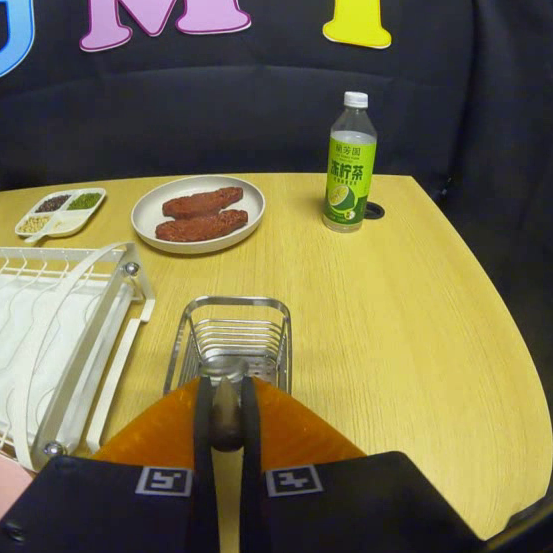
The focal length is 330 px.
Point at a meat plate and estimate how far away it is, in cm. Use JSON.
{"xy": [145, 216], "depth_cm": 49.4}
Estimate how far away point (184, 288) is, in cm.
37.1
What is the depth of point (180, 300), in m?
0.36
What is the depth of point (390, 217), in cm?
46.2
